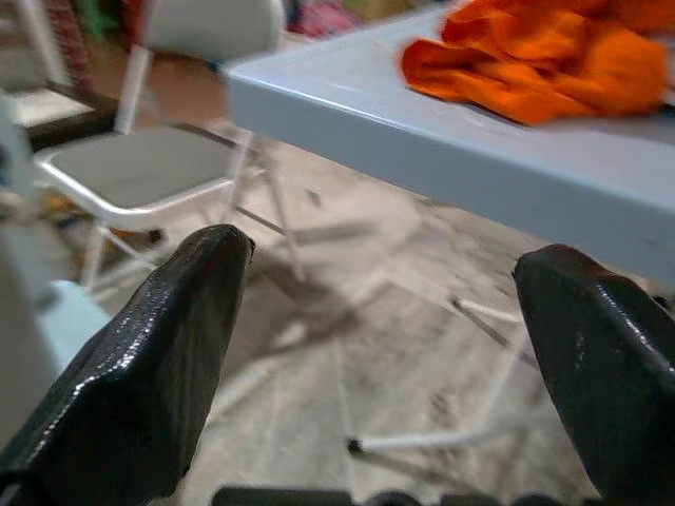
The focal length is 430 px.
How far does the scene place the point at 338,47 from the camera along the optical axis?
0.385 meters

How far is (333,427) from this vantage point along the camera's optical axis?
2.856ft

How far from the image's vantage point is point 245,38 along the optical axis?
795 mm

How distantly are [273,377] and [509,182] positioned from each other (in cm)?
82.7

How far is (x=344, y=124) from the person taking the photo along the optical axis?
278mm

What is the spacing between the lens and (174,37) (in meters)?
0.956

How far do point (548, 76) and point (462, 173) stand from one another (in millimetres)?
87

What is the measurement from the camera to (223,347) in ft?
0.291

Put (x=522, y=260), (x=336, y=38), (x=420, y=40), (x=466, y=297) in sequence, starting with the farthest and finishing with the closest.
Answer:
1. (x=466, y=297)
2. (x=336, y=38)
3. (x=420, y=40)
4. (x=522, y=260)

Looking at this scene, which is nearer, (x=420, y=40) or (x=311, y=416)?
(x=420, y=40)

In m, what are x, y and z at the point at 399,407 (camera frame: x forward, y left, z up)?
(0.909, -0.134, -0.337)

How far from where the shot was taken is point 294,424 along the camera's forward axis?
873 mm

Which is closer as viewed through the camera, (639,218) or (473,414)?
(639,218)

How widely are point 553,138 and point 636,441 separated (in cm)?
21.0

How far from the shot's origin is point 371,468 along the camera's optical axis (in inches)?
31.95

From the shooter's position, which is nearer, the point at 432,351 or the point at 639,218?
the point at 639,218

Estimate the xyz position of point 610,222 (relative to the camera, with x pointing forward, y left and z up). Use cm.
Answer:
(21.1, -13.5, 1.2)

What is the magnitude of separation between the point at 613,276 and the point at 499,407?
0.951 m

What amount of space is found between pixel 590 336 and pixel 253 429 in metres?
0.887

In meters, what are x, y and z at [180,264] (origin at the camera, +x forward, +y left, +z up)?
(0.077, 0.028, -0.003)

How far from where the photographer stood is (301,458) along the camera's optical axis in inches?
32.35

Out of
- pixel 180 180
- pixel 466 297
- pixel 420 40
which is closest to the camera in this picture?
pixel 420 40

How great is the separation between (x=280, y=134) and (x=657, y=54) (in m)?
0.239
